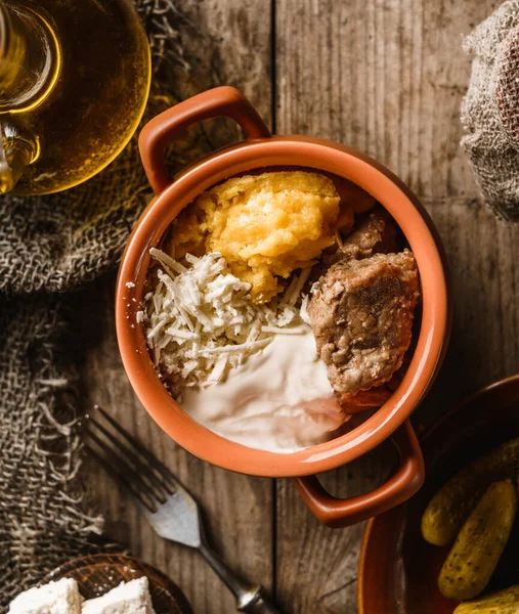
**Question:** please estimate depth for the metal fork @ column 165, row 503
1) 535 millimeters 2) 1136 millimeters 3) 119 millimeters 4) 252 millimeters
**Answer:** 1)

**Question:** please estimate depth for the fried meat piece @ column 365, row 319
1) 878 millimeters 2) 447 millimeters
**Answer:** 2)

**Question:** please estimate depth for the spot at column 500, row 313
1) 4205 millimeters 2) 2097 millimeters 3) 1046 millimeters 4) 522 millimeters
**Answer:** 4)

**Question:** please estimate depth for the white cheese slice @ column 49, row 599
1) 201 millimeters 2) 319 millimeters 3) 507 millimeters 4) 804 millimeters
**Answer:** 3)

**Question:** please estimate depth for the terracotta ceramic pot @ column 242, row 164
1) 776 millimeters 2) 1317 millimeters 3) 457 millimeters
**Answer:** 3)

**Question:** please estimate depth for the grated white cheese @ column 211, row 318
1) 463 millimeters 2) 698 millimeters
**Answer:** 1)

